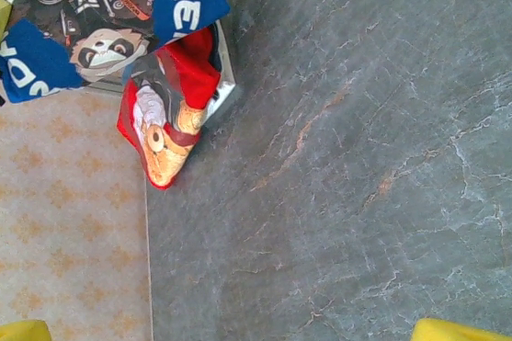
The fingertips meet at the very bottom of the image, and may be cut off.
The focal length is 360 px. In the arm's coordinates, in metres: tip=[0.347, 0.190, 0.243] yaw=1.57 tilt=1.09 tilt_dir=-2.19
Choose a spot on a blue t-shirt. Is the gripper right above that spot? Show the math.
Blue t-shirt: pixel (32, 62)
Where the gripper would land: right of the picture
Offset right in the picture ~ -0.330 m
Offset up in the picture ~ 0.205 m
Picture right, in the arm's axes = (cos(yaw), sin(yaw)) = (cos(1.57), sin(1.57)) = (0.001, 1.000)
Picture up, in the arm's axes = (-sin(yaw), cos(yaw)) = (-1.000, 0.001)
Move = offset right * picture right + offset up * picture up = -0.330 * (0.001, 1.000) + 0.205 * (-1.000, 0.001) = (-0.205, -0.330) m
New position = tip + move = (0.347, 0.190) + (-0.205, -0.330) = (0.142, -0.140) m
Length of the move = sqrt((-0.205)**2 + (-0.330)**2) = 0.388 m
Lined up (within 0.02 m)? 0.388 >= 0.02, so no
